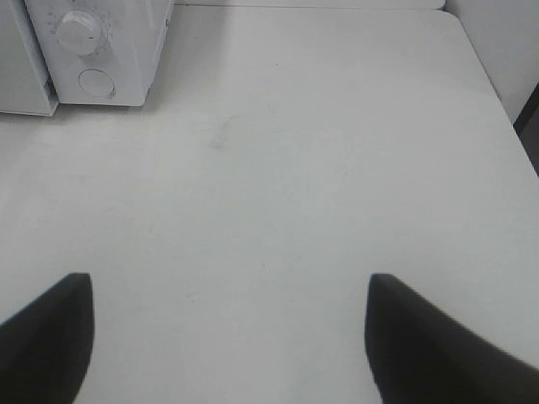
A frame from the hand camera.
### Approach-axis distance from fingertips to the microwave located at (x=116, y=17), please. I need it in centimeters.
37.1 cm

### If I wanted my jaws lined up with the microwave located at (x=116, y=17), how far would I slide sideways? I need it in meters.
Left by 0.098 m

